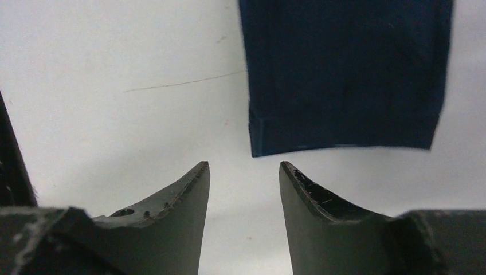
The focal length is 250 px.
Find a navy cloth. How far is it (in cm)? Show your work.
Position in the image: (347, 57)
Edges: (249, 78), (445, 78)
Size in pixels = 445 - 249 = 196 px
True size ≈ 17.7 cm
Depth = focal length · true size / size in pixels = 250 · 17.7 / 196 = 22.6 cm
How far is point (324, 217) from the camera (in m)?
0.069
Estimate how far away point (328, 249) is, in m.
0.063
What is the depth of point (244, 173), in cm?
22.5
